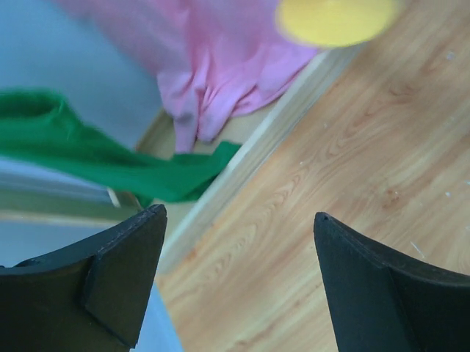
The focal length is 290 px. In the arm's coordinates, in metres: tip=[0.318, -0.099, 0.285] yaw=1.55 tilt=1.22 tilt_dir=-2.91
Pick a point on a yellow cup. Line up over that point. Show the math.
Yellow cup: at (328, 23)
Going straight down, the gripper lands at: (363, 241)
Offset right in the image ≈ 0.047 m, after correcting for the viewing angle (in raw pixels, the point is left of the landing spot)
Offset up in the image ≈ 0.118 m
Image right, in the arm's axes = (cos(yaw), sin(yaw)) = (cos(1.55), sin(1.55)) = (0.021, 1.000)
Image up, in the arm's axes = (-sin(yaw), cos(yaw)) = (-1.000, 0.021)
Move = offset right * image right + offset up * image up = 0.047 * (0.021, 1.000) + 0.118 * (-1.000, 0.021) = (-0.117, 0.049) m
New position = tip + move = (0.318, -0.099) + (-0.117, 0.049) = (0.201, -0.050) m
Length of the move = sqrt((-0.117)^2 + 0.049^2) = 0.127 m
Lined up to begin with (within 0.02 m)? 0.127 >= 0.02, so no
